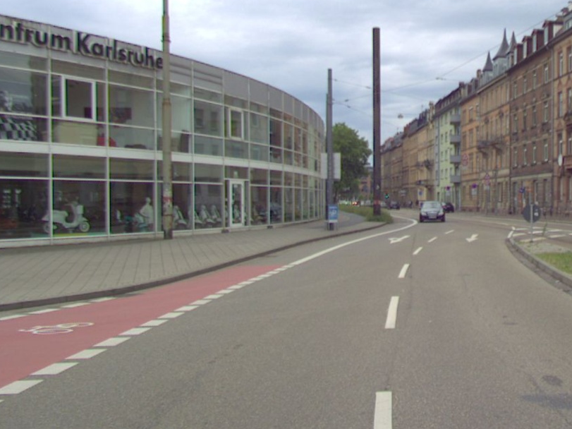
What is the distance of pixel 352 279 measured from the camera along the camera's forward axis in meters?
14.4

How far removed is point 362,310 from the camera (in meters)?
9.90

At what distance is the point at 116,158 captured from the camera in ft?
89.1

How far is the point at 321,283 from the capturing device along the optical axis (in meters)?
13.9

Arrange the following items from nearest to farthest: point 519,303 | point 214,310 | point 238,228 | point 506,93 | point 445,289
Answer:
point 519,303, point 214,310, point 445,289, point 238,228, point 506,93

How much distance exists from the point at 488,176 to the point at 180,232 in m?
48.4

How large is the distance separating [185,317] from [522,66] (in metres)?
63.2

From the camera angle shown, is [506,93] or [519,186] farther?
[506,93]

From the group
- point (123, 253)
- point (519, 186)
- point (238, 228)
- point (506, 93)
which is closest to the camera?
point (123, 253)

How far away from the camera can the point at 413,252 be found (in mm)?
20782

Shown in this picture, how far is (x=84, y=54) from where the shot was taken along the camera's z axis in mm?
26090

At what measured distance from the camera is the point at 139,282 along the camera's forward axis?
14797 mm

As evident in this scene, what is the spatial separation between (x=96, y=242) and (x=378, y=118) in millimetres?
24761

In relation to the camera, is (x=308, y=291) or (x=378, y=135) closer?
(x=308, y=291)

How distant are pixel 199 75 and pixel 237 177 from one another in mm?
5000

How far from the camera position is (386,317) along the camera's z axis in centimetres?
925

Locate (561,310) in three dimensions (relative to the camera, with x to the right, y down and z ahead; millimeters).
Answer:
(3614, 1232, 8799)

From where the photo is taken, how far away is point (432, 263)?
17.0 m

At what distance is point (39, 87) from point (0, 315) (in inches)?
758

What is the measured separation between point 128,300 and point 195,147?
61.0 feet

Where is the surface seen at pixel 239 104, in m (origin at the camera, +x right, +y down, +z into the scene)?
(-2.16, -5.26, 35.49)

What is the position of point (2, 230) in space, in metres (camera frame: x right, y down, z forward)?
(-10.11, 0.56, 27.99)

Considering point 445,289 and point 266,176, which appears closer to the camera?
point 445,289
